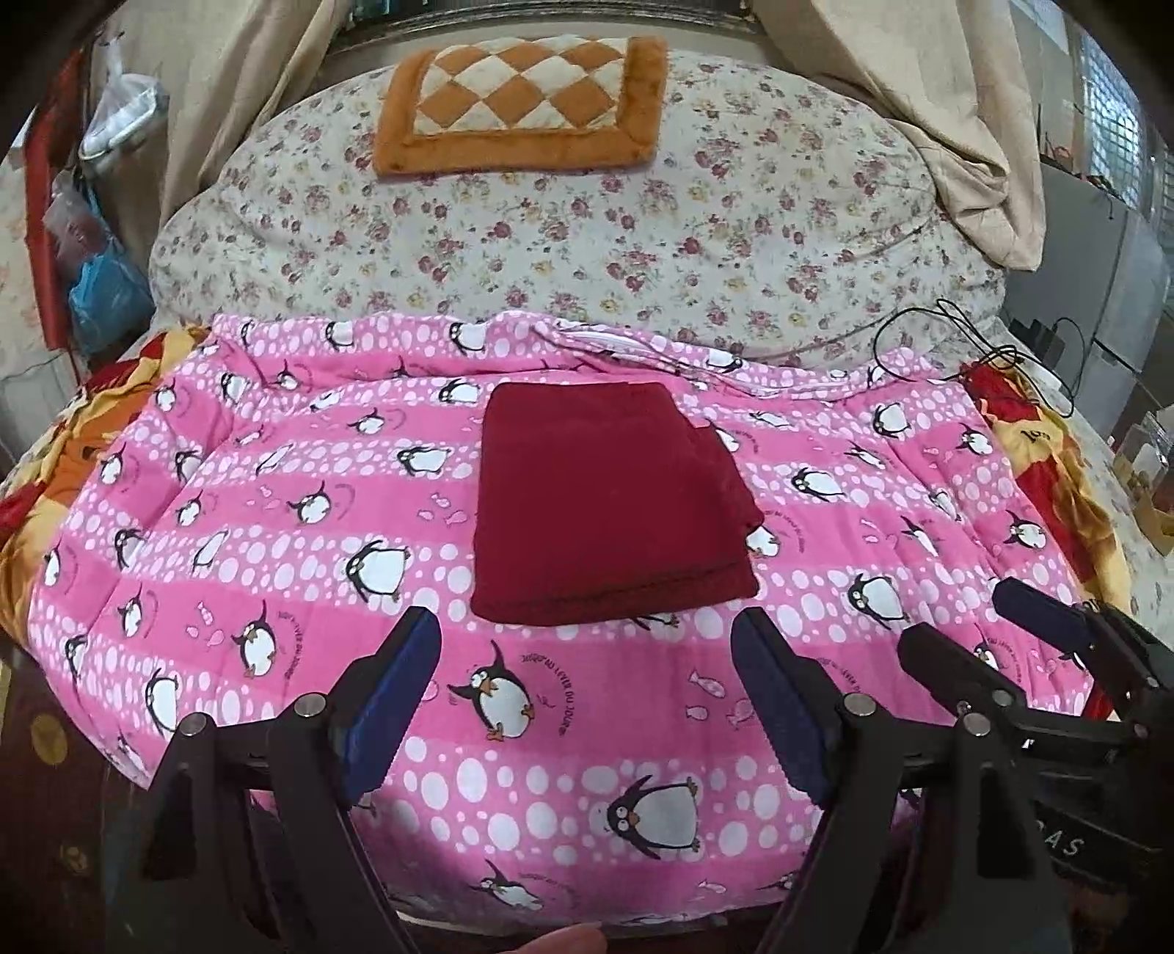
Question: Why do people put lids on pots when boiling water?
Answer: A lid traps heat and steam, so the water boils faster and uses less energy.

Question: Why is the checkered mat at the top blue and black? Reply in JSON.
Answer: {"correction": "The checkered mat is not blue and black; it is orange-brown and cream."}

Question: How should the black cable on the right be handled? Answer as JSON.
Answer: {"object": "black cable", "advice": "Lift it gently and untangle the loops without pulling hard or bending it sharply."}

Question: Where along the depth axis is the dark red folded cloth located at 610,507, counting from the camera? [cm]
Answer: 32

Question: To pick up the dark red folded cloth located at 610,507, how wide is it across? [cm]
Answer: 21

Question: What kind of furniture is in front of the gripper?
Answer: It looks like a sofa or bed with a floral-covered back, spread with blankets.

